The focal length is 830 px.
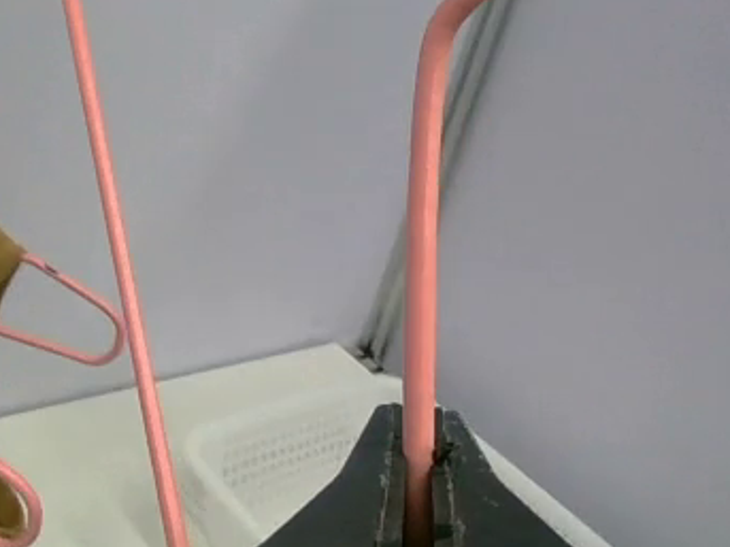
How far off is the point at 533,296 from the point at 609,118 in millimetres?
218

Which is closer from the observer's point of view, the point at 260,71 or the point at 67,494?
the point at 67,494

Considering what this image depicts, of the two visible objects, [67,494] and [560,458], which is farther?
[560,458]

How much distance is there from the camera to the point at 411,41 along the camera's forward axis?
89.6 centimetres

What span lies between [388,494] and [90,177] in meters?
0.67

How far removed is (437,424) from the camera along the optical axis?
133 mm

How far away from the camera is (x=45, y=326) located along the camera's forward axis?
77.4cm

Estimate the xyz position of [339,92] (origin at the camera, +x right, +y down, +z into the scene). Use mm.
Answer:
(-24, -184, 866)

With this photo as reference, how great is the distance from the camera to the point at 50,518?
692 millimetres

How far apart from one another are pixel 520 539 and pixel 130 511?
696mm

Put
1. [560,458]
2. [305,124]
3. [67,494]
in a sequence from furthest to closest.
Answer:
[560,458] → [305,124] → [67,494]

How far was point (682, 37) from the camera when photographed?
2.606 ft

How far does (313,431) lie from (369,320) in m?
0.34

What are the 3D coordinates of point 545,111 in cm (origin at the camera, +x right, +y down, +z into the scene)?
(20.0, -17.7, 91.1)

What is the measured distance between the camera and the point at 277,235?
913 mm

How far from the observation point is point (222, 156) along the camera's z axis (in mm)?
806

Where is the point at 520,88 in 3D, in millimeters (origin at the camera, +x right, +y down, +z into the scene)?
(175, -207, 934)

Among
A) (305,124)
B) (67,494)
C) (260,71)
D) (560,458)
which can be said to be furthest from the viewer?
(560,458)

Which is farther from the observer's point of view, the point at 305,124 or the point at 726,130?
the point at 305,124

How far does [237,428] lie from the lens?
70.7 cm

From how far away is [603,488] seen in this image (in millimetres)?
901

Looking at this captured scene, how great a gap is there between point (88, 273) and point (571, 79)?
52.6 cm

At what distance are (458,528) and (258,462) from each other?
2.188 ft
